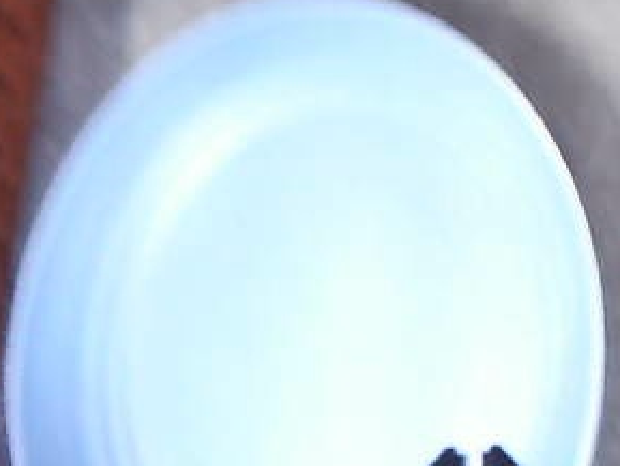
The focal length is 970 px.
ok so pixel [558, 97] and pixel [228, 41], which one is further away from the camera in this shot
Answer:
pixel [228, 41]
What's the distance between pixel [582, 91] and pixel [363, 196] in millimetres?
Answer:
approx. 72 millimeters
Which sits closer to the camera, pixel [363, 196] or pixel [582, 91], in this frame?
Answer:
pixel [582, 91]
